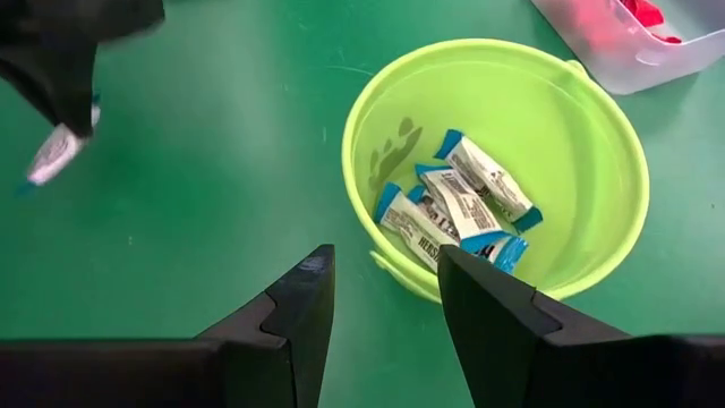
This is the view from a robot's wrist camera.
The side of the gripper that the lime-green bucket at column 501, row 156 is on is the right.
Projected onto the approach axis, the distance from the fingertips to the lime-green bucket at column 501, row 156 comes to 6.6 in.
